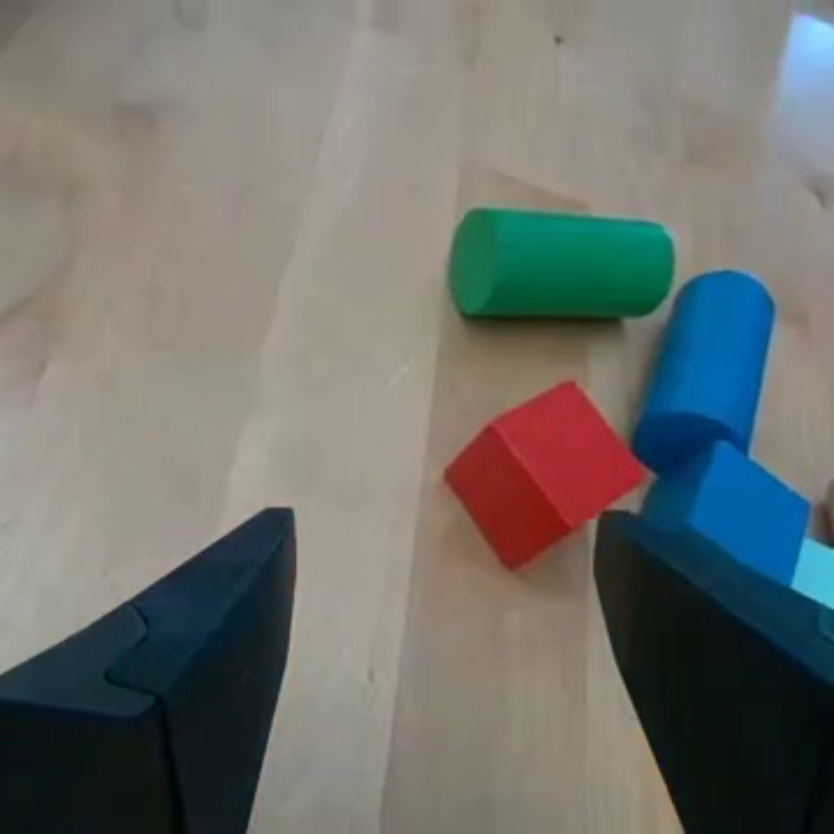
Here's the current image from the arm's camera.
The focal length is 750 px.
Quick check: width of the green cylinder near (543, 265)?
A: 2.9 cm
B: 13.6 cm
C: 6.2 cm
A
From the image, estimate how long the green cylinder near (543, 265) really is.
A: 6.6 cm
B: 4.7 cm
A
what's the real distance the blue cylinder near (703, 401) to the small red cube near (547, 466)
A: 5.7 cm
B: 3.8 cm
A
